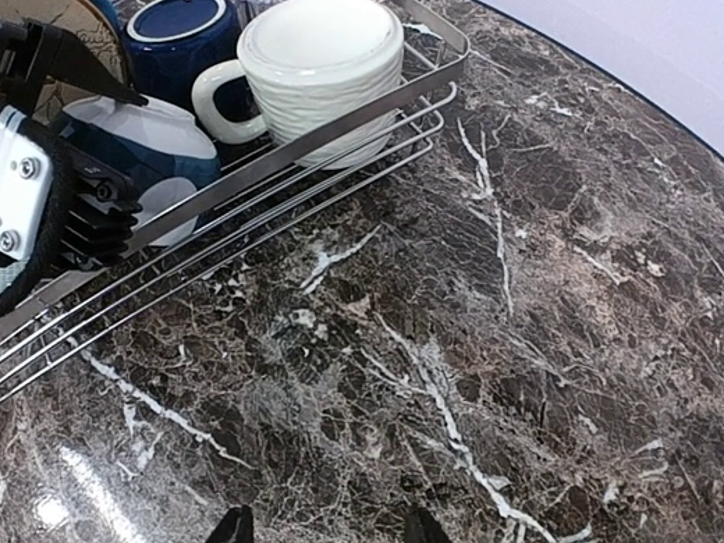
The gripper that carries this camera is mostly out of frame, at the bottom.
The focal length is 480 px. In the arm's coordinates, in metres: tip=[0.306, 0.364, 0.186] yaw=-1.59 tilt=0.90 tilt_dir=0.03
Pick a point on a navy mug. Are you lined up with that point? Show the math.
Navy mug: pixel (187, 32)
Spot straight below the gripper: (349, 514)
Gap right in the picture: about -0.094 m
Gap up in the picture: about 0.267 m
Picture right, in the arm's axes = (cos(yaw), sin(yaw)) = (cos(-1.59), sin(-1.59)) = (-0.019, -1.000)
Picture up, in the arm's axes = (-sin(yaw), cos(yaw)) = (1.000, -0.019)
Move = gap right * picture right + gap up * picture up = -0.094 * (-0.019, -1.000) + 0.267 * (1.000, -0.019) = (0.269, 0.089) m
New position = tip + move = (0.306, 0.364) + (0.269, 0.089) = (0.575, 0.453) m
Distance to move = sqrt(0.269^2 + 0.089^2) = 0.283 m
Lined up (within 0.02 m)? 0.283 >= 0.02, so no
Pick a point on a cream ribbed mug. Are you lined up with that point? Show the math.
Cream ribbed mug: pixel (322, 53)
Spot straight below the gripper: (349, 514)
Gap right in the picture: about -0.007 m
Gap up in the picture: about 0.231 m
Picture right, in the arm's axes = (cos(yaw), sin(yaw)) = (cos(-1.59), sin(-1.59)) = (-0.019, -1.000)
Picture up, in the arm's axes = (-sin(yaw), cos(yaw)) = (1.000, -0.019)
Move = gap right * picture right + gap up * picture up = -0.007 * (-0.019, -1.000) + 0.231 * (1.000, -0.019) = (0.231, 0.003) m
New position = tip + move = (0.306, 0.364) + (0.231, 0.003) = (0.537, 0.367) m
Distance to move = sqrt(0.231^2 + 0.003^2) = 0.231 m
Lined up (within 0.02 m)? 0.231 >= 0.02, so no
